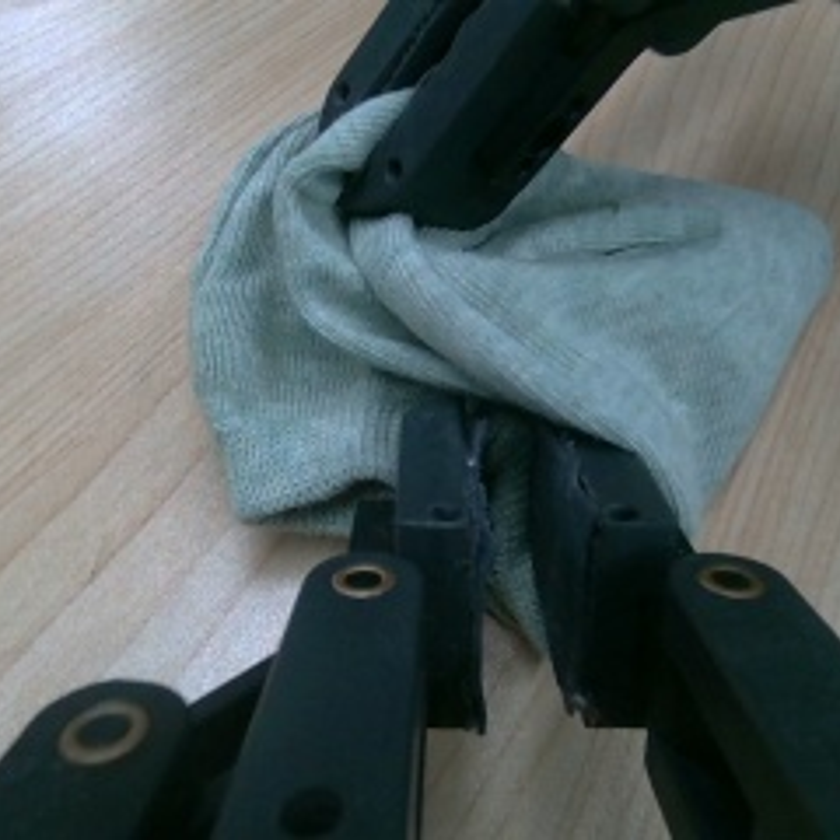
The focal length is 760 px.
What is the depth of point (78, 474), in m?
0.116
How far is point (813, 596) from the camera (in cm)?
11.7
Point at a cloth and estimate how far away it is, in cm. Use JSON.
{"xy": [607, 313], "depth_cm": 10.9}
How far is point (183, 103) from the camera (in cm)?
16.1
